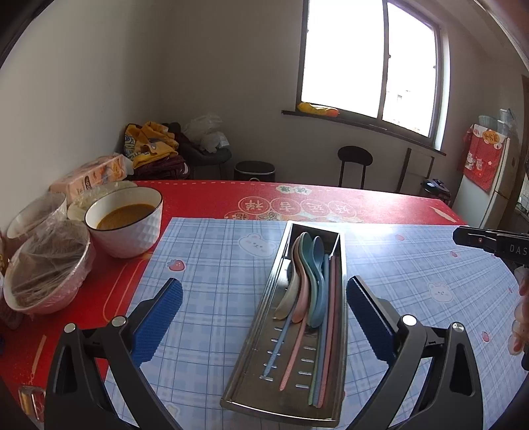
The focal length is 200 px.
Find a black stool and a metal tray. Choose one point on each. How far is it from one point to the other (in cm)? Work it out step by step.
Black stool: pixel (247, 170), depth ~ 108.3 cm
Metal tray: pixel (248, 394), depth ~ 14.1 cm
Offset across the image ~ 44.0 cm
Depth offset = 108.3 - 14.1 = 94.2 cm
Straight-line distance = sqrt(offset across the image**2 + depth offset**2) = sqrt(44.0**2 + 94.2**2) = 104.0 cm
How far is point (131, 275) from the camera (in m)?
0.253
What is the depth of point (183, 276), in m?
0.268
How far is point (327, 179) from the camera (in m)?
1.332
